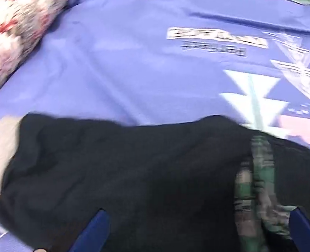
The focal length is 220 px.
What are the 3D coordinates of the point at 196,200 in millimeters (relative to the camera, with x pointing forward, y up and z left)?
(184, -66, -36)

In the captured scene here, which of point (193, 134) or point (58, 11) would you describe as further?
point (58, 11)

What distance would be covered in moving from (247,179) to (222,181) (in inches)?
0.95

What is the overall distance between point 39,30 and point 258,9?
48.9cm

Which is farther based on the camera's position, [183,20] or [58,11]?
[58,11]

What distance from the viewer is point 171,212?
18.1 centimetres

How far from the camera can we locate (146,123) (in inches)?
10.32

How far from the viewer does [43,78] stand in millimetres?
332

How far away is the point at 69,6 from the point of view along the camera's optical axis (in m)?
0.482

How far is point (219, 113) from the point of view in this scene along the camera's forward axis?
0.885ft

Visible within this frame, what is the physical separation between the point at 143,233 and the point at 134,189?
0.132 feet

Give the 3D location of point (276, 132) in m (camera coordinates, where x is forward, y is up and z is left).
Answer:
(0.249, -0.006, -0.153)

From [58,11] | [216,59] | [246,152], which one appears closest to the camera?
[246,152]

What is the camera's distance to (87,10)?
0.445 meters

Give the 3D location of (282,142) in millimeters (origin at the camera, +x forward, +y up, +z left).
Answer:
(215, -17, -140)

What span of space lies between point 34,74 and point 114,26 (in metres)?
0.172

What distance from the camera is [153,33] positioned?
1.212ft

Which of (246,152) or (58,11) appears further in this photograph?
(58,11)

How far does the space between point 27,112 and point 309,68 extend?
47.6cm

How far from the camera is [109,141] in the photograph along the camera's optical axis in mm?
217

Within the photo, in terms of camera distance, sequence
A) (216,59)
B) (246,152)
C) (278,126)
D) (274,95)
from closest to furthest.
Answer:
1. (246,152)
2. (278,126)
3. (274,95)
4. (216,59)

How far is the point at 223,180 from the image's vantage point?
7.60 inches

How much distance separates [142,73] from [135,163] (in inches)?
6.18
